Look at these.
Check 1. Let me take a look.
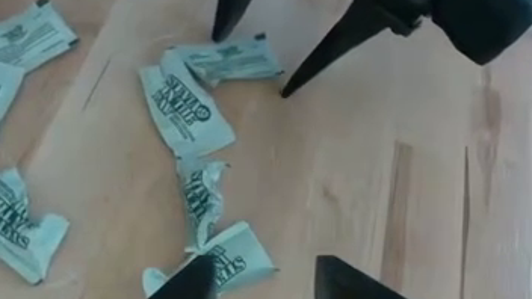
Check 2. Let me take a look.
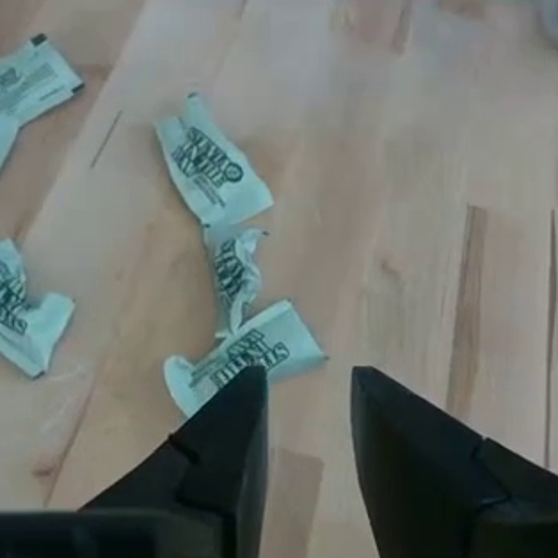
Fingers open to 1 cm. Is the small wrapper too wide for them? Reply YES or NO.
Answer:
YES
